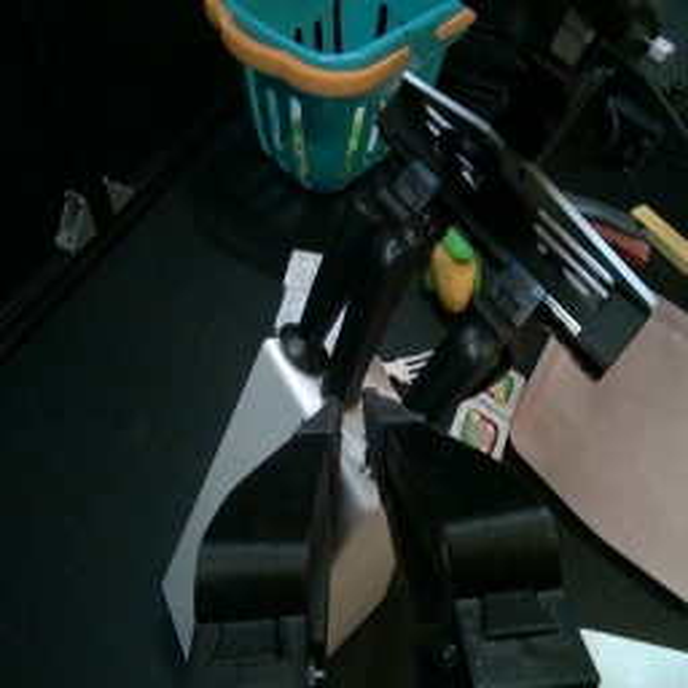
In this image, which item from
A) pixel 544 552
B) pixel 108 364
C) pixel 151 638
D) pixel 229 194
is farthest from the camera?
pixel 229 194

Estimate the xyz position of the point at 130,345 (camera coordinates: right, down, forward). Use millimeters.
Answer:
(-151, 0, 295)

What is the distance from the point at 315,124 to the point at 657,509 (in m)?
0.324

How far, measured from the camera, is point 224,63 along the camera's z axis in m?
0.411

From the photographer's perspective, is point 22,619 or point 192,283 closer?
point 22,619

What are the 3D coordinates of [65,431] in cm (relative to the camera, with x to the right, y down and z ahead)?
(-17.5, 4.0, 26.1)

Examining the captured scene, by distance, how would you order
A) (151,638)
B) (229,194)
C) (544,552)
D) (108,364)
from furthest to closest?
1. (229,194)
2. (108,364)
3. (151,638)
4. (544,552)

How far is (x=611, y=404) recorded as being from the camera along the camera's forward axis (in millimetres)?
322

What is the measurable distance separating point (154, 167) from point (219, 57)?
0.364ft

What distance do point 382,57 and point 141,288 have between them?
0.225 m

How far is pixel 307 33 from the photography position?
42.1cm

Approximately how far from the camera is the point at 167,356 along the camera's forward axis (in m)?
0.293

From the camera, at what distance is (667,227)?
430 millimetres

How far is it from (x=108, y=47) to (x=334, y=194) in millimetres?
194

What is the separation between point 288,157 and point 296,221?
44 millimetres

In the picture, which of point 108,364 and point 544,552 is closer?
point 544,552

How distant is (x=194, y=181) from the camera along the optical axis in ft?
1.249

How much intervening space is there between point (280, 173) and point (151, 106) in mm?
115

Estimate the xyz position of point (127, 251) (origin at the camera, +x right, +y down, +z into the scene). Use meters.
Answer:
(-0.174, -0.057, 0.335)

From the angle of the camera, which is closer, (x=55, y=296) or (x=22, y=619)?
(x=22, y=619)

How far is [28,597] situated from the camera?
21.8 centimetres

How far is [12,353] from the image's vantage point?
0.933 ft

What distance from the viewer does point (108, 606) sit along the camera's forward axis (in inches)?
8.62
